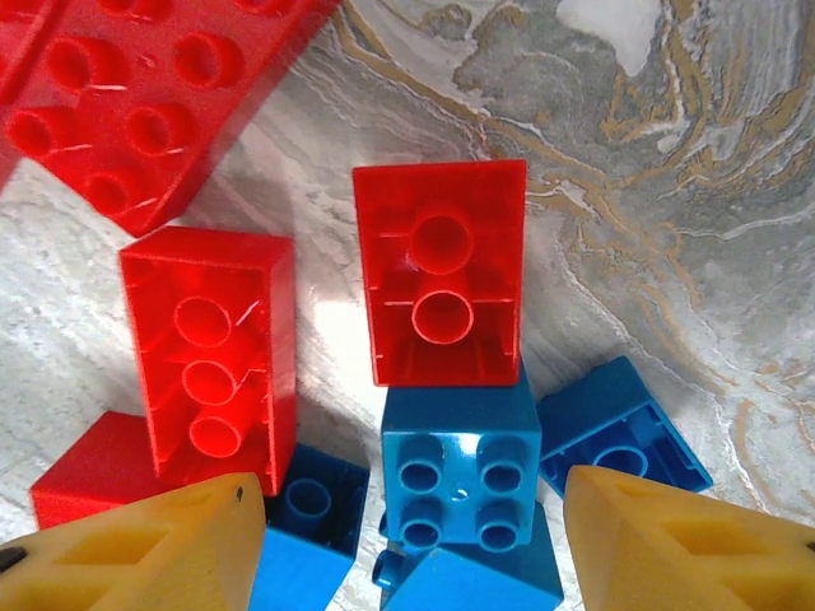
Q: Would shifting the blue brick located at (460,446) a little to the right in the picture bring it closer to the blue lego located at (604,420) there?
A: yes
Q: With the origin at the blue lego located at (604,420) and x increasing to the left in the image, is the blue brick located at (460,446)'s x coordinate positive or negative?
A: positive
